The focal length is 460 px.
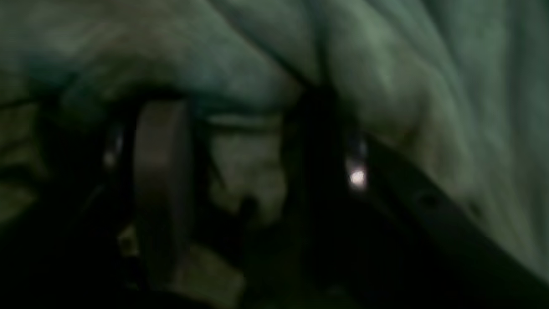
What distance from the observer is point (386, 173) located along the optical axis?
0.084m

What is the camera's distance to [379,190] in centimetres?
8.3

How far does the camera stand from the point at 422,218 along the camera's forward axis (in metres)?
0.073

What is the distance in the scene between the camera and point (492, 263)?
65 millimetres

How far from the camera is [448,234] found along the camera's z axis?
7.1 cm

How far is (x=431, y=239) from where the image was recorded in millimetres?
69
